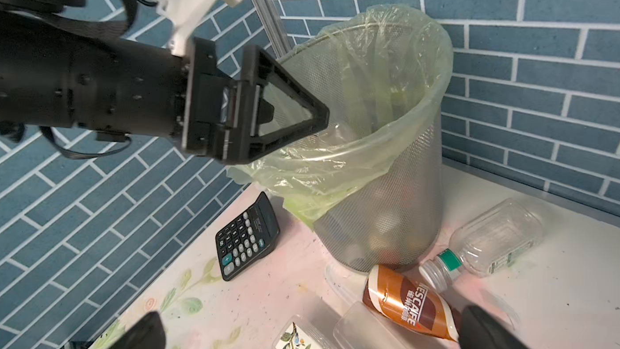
The black calculator at (246, 238) has a width of 14.3 cm.
In the real scene, the black calculator at (246, 238) and the brown bottle at (402, 300) are separated by 32.4 cm, point to point.
Out of the black calculator at (246, 238) and the brown bottle at (402, 300), the one further from the camera is the black calculator.
